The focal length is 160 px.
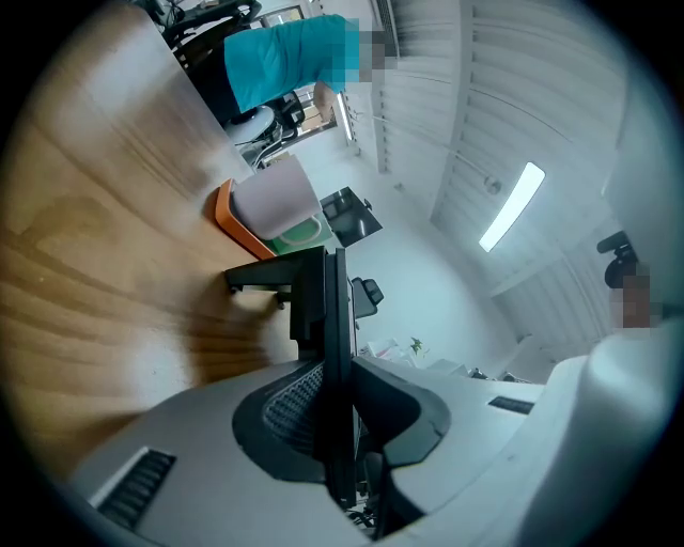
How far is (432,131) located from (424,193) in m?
1.149

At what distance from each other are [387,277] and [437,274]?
0.832 metres

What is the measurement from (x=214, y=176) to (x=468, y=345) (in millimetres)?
2990

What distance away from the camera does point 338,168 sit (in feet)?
12.299

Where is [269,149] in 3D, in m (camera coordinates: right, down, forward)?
(-0.451, -0.755, 0.813)

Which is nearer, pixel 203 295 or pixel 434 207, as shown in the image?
pixel 203 295

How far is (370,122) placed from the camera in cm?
266.9

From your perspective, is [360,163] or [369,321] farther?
[360,163]

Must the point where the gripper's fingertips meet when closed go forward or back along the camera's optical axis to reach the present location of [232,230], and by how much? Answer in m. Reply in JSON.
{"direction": "forward", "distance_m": 0.032}

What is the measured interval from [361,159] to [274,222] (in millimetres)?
4634

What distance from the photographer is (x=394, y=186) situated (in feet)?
10.593

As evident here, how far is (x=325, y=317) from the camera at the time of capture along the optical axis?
0.322ft

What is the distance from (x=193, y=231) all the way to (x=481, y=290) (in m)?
3.175

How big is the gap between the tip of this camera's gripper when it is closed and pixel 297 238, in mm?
167

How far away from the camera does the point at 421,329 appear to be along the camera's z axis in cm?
216.1

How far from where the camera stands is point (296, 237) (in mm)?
224

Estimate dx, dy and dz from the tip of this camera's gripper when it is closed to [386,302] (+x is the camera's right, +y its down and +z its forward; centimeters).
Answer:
(66.7, 45.2, 229.0)

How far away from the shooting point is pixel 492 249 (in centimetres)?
149.0

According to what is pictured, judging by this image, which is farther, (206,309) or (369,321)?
(369,321)

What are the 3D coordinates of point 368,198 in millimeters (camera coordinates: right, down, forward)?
(544, -1522, 3213)

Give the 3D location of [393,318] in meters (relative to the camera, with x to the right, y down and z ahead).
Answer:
(0.770, 0.733, 2.295)

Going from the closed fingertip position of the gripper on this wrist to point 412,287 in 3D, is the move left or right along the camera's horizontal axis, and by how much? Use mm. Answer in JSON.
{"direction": "right", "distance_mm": 1083}

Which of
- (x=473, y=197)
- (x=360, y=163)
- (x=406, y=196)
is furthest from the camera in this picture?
(x=360, y=163)

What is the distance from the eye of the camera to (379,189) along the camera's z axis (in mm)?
3256

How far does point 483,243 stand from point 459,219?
0.858 metres

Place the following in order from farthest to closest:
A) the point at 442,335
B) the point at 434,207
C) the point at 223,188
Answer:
the point at 434,207
the point at 442,335
the point at 223,188

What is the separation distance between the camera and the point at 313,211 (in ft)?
0.604
